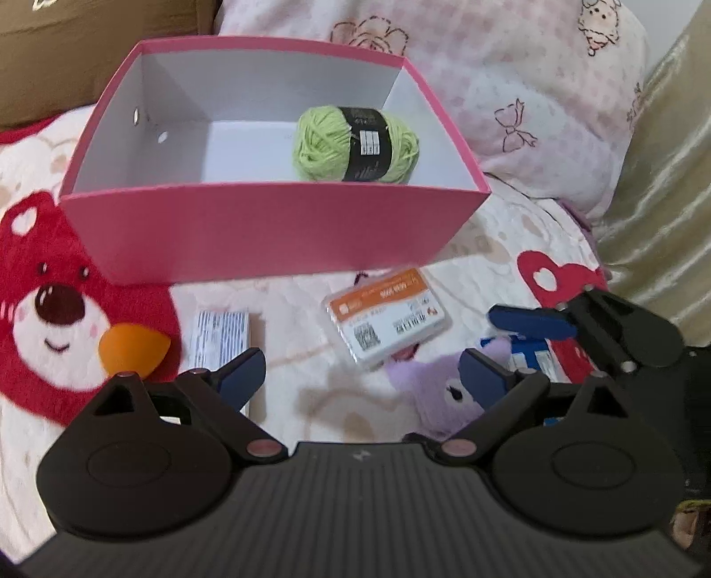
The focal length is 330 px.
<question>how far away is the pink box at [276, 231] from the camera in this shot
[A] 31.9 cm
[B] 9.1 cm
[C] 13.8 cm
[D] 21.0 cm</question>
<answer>D</answer>
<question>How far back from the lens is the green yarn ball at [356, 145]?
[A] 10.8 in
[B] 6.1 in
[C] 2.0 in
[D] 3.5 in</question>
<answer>A</answer>
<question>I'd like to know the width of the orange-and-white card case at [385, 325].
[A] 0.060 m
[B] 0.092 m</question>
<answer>A</answer>
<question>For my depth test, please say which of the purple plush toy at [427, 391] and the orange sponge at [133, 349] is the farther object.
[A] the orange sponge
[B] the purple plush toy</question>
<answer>B</answer>
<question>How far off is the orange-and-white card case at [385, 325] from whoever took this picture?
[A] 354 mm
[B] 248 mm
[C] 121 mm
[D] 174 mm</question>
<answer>B</answer>
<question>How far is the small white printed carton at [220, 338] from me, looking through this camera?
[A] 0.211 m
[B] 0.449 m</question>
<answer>A</answer>
